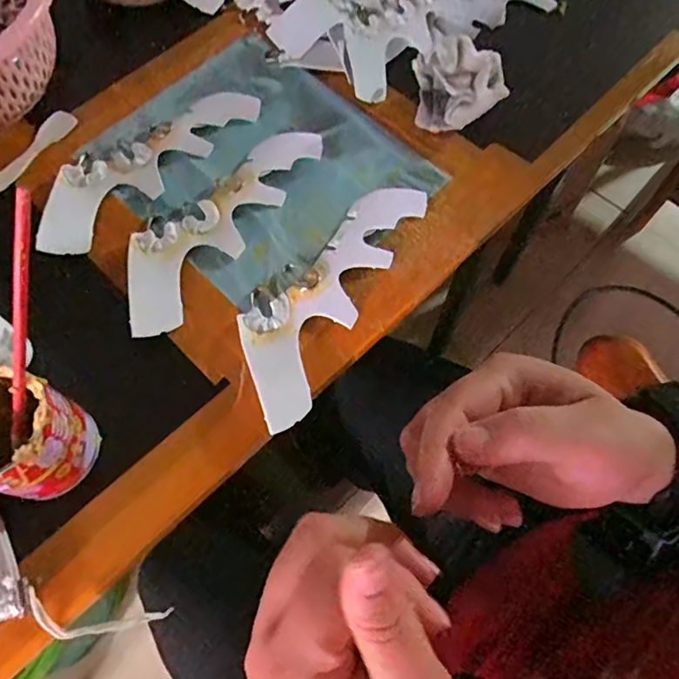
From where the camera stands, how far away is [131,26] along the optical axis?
1.583 feet

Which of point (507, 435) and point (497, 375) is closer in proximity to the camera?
point (507, 435)

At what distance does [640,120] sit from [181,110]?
0.958 metres

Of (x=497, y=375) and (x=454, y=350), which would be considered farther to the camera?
(x=454, y=350)

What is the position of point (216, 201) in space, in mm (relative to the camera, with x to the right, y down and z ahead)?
(-98, -110, 421)

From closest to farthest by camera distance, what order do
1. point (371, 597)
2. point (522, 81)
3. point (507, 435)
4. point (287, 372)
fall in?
point (371, 597) → point (507, 435) → point (287, 372) → point (522, 81)

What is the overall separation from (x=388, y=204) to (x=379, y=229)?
0.084 ft

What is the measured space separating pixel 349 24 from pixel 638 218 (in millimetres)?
868

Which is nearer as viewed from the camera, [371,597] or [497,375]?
[371,597]

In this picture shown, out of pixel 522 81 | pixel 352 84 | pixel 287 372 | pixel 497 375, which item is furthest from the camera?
pixel 522 81

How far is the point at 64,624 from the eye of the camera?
304mm

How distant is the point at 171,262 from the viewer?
0.396m

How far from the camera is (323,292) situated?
38.9 centimetres

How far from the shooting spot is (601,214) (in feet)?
3.811

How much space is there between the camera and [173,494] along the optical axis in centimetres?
34.8

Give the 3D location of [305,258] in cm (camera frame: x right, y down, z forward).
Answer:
(-2.6, -6.2, 40.4)

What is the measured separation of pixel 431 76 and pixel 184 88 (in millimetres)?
217

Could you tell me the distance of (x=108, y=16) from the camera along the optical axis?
0.475 metres

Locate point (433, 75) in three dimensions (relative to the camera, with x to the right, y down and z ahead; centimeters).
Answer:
(7.9, -22.1, 44.2)

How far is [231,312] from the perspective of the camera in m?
0.386

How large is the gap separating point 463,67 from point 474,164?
3.25 inches

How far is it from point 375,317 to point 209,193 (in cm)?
16.9

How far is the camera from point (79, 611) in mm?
309
